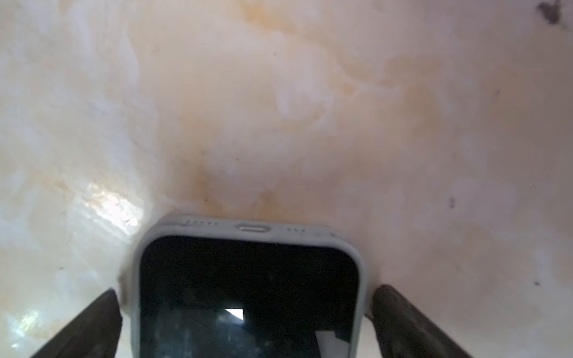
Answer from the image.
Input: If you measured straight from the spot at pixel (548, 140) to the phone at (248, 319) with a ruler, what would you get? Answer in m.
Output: Approximately 0.110 m.
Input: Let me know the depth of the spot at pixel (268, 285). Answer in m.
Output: Estimated at 0.092 m.
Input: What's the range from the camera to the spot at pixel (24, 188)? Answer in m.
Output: About 0.081 m.
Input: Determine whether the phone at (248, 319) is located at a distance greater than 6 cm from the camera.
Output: yes
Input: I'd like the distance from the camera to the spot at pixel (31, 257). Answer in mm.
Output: I'd estimate 88 mm.
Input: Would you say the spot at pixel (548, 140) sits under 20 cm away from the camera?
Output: yes
